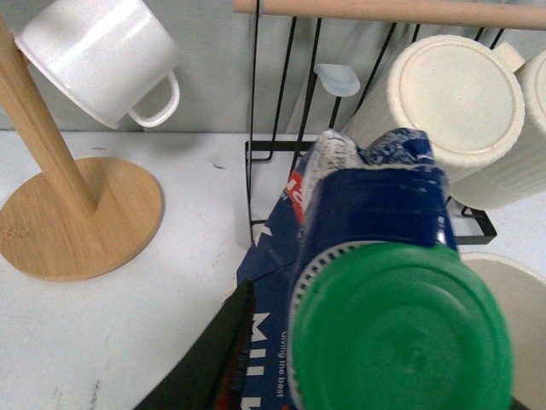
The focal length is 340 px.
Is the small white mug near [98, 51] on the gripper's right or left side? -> Left.
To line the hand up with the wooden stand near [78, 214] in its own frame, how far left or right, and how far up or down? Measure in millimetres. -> Left 161 millimetres; down 66 millimetres.
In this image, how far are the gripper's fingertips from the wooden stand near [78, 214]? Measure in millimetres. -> About 231 millimetres.
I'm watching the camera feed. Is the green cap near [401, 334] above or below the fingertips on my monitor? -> Below.
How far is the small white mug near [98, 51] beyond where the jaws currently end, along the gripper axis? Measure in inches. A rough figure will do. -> About 5 inches.
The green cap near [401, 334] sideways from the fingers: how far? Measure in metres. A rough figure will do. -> Right 0.01 metres.
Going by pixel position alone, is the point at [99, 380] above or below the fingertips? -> Below.
